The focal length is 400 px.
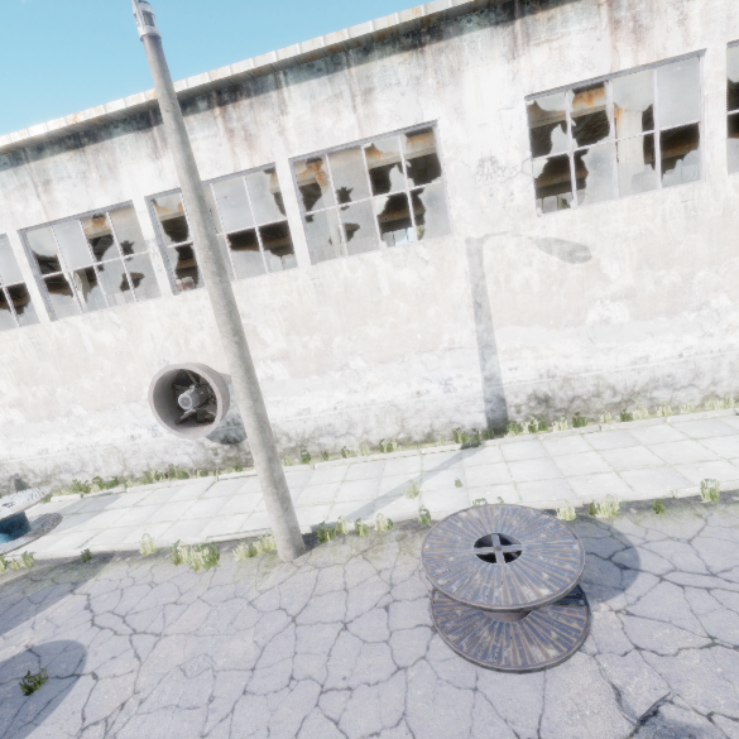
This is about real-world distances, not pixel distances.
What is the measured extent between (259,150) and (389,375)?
6595mm

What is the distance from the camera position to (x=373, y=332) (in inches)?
430

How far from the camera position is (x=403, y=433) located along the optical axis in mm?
11427

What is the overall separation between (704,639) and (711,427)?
6.32 m

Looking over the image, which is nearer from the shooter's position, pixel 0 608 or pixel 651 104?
pixel 0 608

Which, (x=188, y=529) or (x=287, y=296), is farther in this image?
(x=287, y=296)

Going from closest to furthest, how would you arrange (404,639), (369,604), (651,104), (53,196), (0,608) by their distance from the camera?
(404,639) → (369,604) → (0,608) → (53,196) → (651,104)

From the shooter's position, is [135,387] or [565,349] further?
[135,387]

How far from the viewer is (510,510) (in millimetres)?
6025

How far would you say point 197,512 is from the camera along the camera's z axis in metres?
10.1

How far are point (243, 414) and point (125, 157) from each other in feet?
28.1

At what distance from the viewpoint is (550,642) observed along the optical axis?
473 cm

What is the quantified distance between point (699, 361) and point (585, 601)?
7.84 meters

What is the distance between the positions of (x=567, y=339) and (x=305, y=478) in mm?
7735

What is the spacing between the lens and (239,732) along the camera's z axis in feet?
14.9

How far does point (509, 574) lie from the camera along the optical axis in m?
4.81

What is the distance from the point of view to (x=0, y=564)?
9.10 m

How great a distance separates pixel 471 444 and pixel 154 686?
7.86 meters

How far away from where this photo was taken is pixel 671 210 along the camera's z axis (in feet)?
30.3

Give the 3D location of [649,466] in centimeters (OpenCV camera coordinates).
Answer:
(566, 197, 797)

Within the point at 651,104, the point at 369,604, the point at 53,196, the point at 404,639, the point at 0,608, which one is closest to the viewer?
the point at 404,639

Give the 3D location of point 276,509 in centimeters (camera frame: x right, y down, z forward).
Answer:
(-166, 251, 721)

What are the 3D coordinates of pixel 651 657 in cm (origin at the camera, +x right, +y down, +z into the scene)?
(314, 320, 435)
